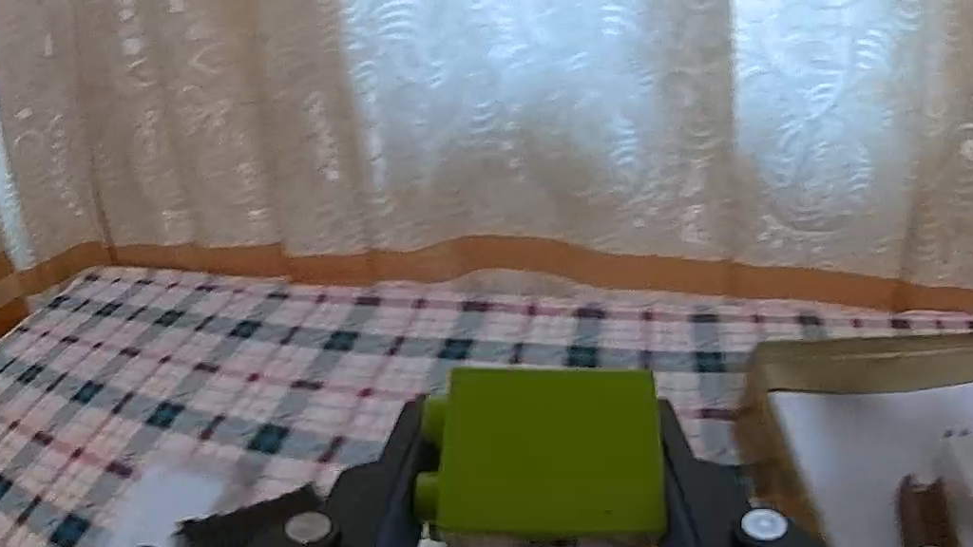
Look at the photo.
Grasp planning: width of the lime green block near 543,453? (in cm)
4 centimetres
